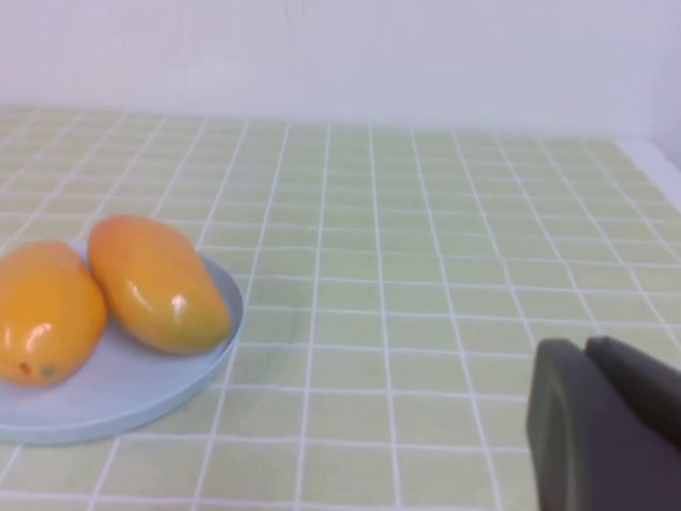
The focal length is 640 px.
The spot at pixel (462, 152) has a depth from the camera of 63.6 centimeters.
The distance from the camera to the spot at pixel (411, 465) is 32.7 centimeters.
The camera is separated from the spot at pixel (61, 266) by 36.8 centimeters.
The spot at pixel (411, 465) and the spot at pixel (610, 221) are 31.1 centimeters apart.
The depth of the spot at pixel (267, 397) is 36.1 centimeters.
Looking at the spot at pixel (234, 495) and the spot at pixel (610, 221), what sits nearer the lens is the spot at pixel (234, 495).
